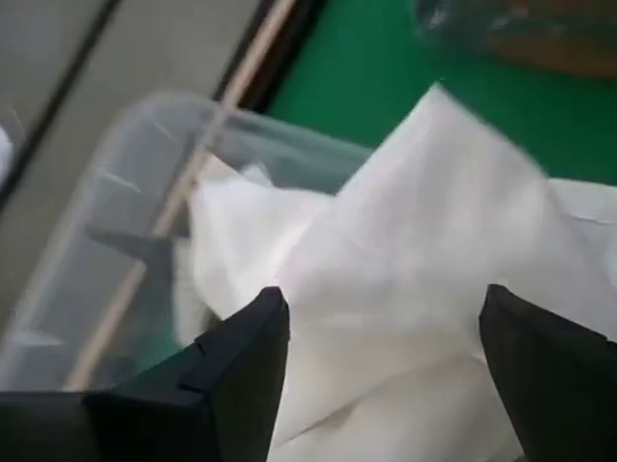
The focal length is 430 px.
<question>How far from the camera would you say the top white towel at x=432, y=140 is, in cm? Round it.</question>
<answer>13</answer>
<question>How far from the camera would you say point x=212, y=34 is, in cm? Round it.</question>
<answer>148</answer>
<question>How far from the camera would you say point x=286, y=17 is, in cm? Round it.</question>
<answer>37</answer>
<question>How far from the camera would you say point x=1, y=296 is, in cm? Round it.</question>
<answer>150</answer>
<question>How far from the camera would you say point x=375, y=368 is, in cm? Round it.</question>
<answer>13</answer>
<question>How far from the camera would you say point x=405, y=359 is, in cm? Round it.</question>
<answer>13</answer>
